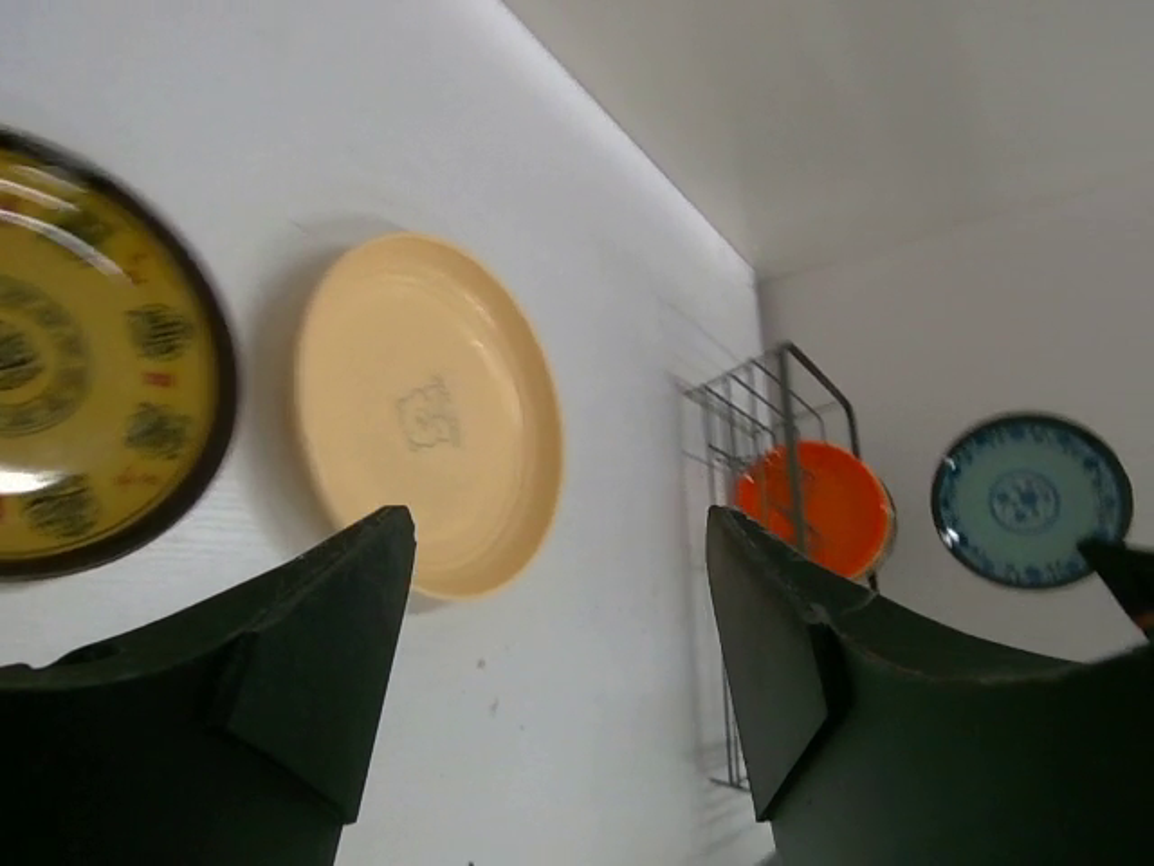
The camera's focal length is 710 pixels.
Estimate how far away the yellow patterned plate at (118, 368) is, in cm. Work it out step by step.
Actual size ≈ 13.8 cm
Opposite edges: (118, 184), (118, 556)
Size in pixels = 556 - 184 = 372 px
Distance = focal length · actual size / size in pixels = 710 · 13.8 / 372 = 26.3 cm
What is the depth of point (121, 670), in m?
0.07
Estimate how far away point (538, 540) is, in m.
0.42
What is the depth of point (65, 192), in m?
0.25
